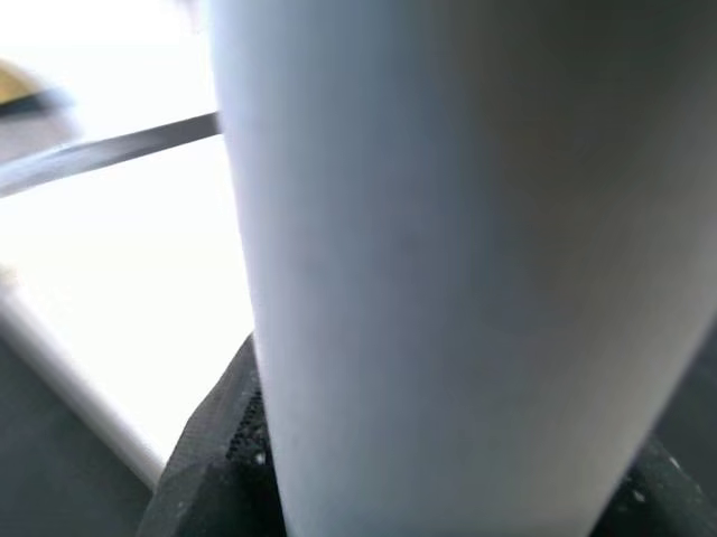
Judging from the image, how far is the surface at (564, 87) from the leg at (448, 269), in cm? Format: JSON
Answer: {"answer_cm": 2}
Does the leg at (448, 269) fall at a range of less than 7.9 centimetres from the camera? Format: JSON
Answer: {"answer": true}
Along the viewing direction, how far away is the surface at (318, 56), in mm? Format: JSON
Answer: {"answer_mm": 42}
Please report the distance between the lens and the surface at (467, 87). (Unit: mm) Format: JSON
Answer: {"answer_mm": 40}
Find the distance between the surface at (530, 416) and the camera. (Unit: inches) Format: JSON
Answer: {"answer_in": 2}
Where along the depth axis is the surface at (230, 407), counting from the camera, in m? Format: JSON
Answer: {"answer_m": 0.06}
